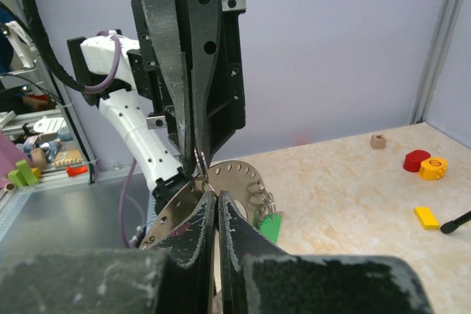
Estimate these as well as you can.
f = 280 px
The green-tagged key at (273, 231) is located 447 mm from the end effector's fingertips.
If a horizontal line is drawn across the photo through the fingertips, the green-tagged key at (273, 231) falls below it.
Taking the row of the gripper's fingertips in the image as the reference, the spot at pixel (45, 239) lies below it.
